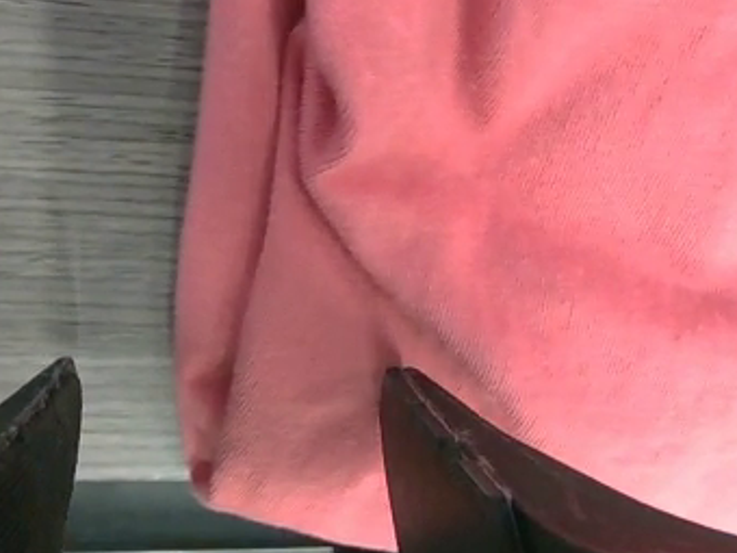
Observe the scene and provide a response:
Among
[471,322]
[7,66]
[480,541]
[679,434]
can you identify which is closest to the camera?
[480,541]

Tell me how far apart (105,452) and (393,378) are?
2.42 inches

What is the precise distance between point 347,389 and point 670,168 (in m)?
0.064

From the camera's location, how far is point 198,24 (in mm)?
129

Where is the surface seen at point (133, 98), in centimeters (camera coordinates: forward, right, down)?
(13.1, -3.7, -2.8)

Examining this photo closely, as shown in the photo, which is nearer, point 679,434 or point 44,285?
point 44,285

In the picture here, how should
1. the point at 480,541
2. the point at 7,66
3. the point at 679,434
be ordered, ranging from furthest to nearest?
the point at 679,434 > the point at 7,66 > the point at 480,541

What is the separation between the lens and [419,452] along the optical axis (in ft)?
0.390

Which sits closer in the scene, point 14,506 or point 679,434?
point 14,506

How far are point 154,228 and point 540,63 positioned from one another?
67 mm

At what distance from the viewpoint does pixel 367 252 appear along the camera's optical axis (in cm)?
13.7

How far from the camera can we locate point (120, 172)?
136 mm

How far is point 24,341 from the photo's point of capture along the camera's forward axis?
146mm

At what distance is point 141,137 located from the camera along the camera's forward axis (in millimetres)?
134

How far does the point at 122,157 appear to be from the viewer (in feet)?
0.443

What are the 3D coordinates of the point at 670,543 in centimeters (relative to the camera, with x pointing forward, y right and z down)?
(7.5, 2.5, 2.2)

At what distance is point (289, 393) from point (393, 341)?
0.066 ft

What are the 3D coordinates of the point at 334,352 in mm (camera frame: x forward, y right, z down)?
(146, -6, 13)

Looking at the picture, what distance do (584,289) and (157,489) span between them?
0.092 meters

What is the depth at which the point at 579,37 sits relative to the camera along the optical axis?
127 mm

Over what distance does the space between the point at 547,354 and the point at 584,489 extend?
5.7 centimetres

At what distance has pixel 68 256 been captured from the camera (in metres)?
0.140

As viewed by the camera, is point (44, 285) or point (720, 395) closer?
point (44, 285)
